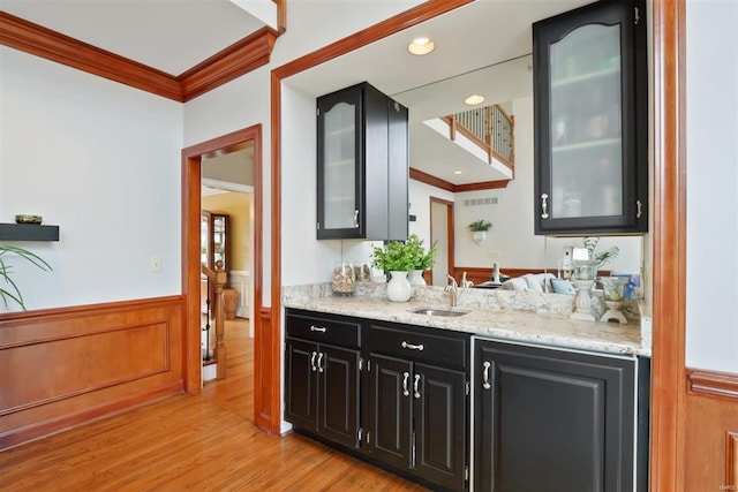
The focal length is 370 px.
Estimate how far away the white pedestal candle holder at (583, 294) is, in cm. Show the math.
Opposite edges: (585, 260), (583, 320)
Real size: about 33.0 cm
Size in the image = sqrt((585 - 583)^2 + (320 - 260)^2) = 60 px
Distance from the camera = focal length * real size / size in the image = 370 * 33.0 / 60 = 203.5 cm
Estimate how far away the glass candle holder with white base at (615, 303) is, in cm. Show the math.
Opposite edges: (614, 276), (614, 322)
Real size: about 22.9 cm
Size in the image = 322 - 276 = 46 px
Distance from the camera = focal length * real size / size in the image = 370 * 22.9 / 46 = 184.2 cm
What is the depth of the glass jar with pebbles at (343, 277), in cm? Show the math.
Opposite edges: (343, 263), (343, 296)
Real size: about 24.9 cm
Size in the image = 296 - 263 = 33 px
Distance from the camera = focal length * real size / size in the image = 370 * 24.9 / 33 = 279.2 cm
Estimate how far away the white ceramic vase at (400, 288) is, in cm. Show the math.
Opposite edges: (399, 271), (399, 302)
Real size: about 21.8 cm
Size in the image = 302 - 271 = 31 px
Distance from the camera = focal length * real size / size in the image = 370 * 21.8 / 31 = 260.2 cm
